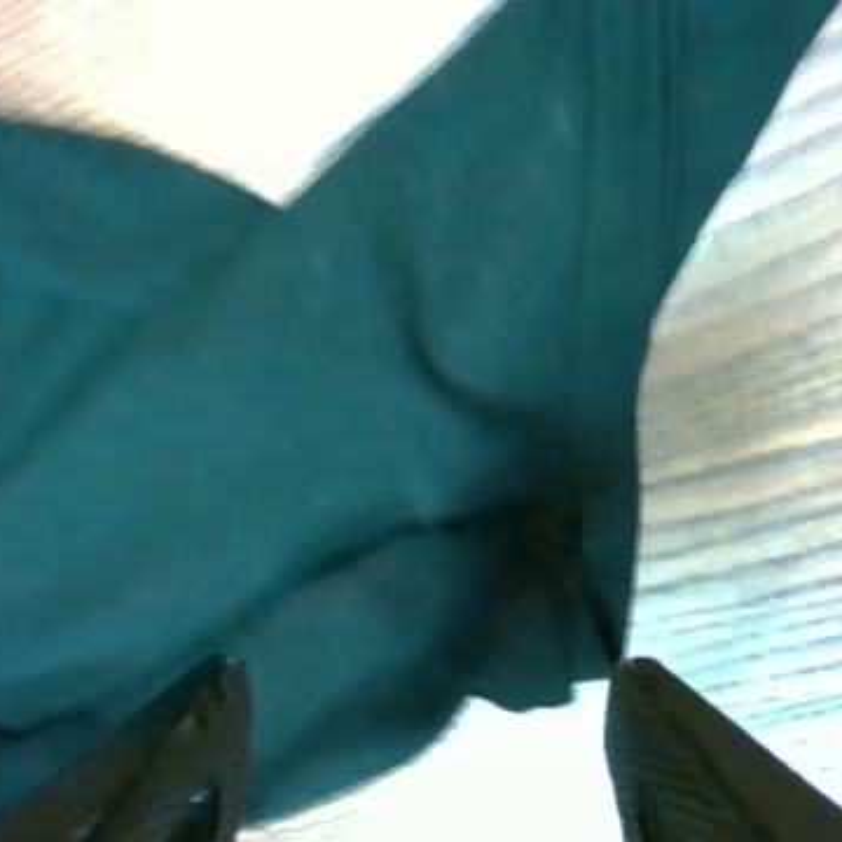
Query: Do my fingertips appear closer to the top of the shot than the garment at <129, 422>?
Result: no
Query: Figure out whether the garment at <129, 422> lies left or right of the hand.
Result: left
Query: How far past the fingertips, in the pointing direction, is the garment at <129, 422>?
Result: 5.4 inches
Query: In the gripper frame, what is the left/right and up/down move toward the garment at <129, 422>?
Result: 3.6 inches to the left, 1.0 inches down
